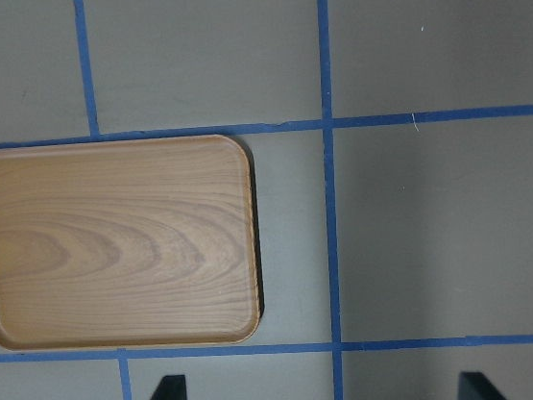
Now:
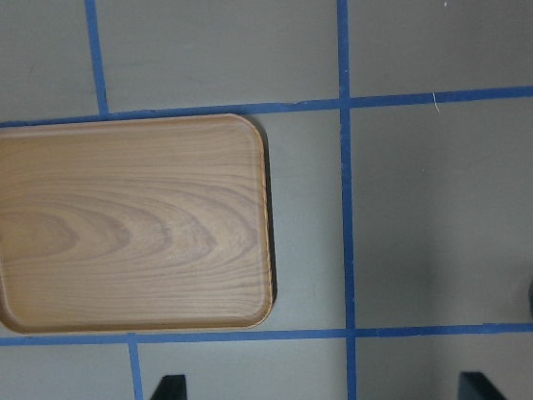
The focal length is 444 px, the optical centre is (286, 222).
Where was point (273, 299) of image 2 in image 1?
[260, 314]
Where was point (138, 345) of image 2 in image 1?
[128, 361]
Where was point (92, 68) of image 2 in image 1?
[83, 91]
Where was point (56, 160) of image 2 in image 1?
[48, 180]
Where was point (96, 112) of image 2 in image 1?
[87, 133]
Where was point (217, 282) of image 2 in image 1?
[205, 297]
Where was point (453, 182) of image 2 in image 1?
[434, 198]
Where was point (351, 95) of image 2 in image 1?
[334, 116]
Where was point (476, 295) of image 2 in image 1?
[459, 309]
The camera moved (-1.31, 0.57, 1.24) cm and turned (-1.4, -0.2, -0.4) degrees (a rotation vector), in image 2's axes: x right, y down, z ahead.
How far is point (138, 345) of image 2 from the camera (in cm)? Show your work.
Same point in image 1: (128, 361)
Lens distortion: small
With the camera's turn undone = (128, 361) rotated by (1.4, 0.2, 0.4) degrees = (130, 348)
Shift in x = 130 − 138 = -8 px, too small to triangulate
Estimated depth ≈ 49.7 cm
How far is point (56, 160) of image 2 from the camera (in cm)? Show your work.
Same point in image 1: (48, 180)
Lens distortion: small
With the camera's turn undone = (48, 180) rotated by (1.4, 0.2, 0.4) degrees = (50, 167)
Shift in y = 167 − 160 = 7 px, too small to triangulate
Estimated depth ≈ 46.2 cm
